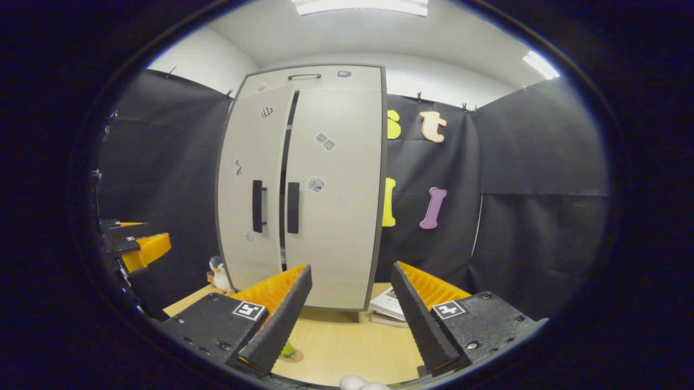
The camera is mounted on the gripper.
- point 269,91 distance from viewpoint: 17 inches.
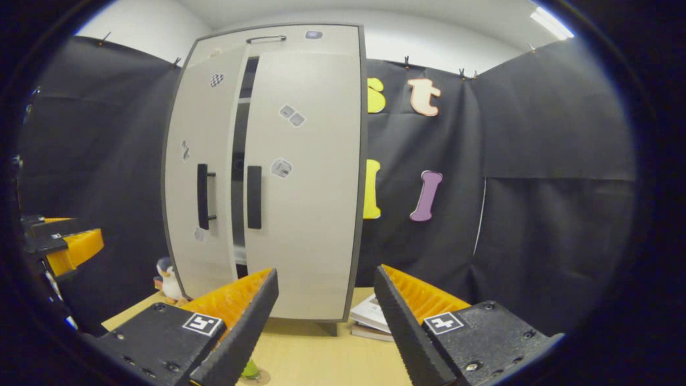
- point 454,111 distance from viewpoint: 38 inches.
